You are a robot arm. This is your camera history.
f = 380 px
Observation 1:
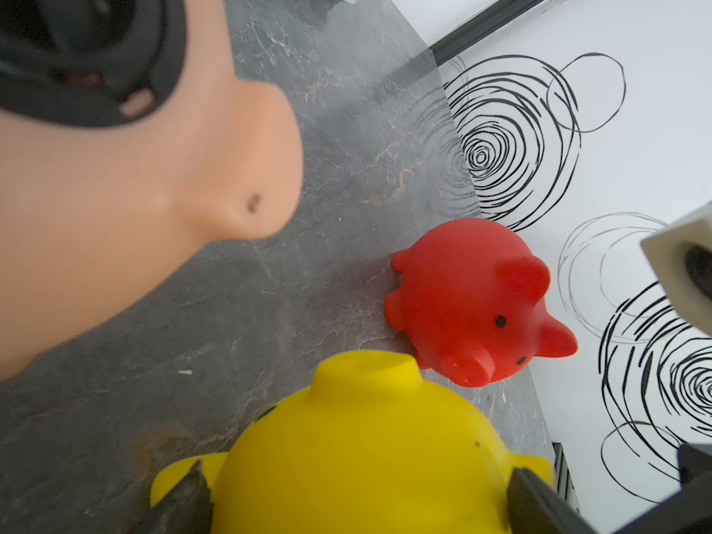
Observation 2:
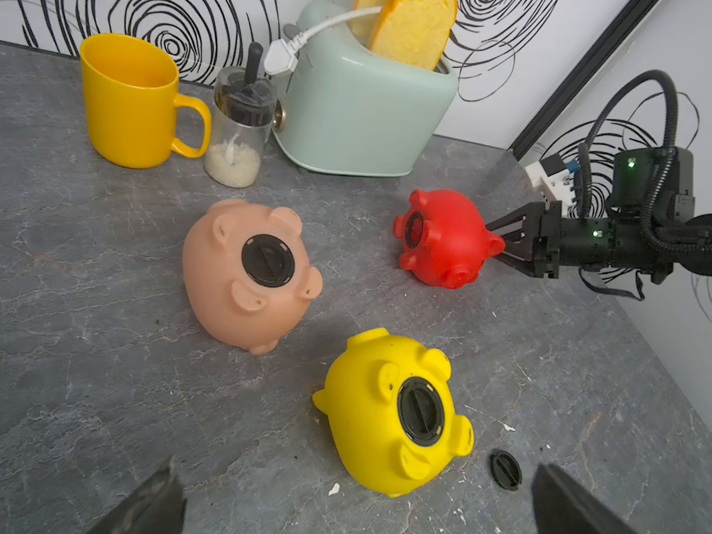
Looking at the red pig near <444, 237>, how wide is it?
Just about 0.115m.
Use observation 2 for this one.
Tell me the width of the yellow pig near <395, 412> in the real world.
I'd say 0.100m.
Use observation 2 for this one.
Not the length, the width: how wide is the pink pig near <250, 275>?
The pink pig near <250, 275>: about 0.110m.
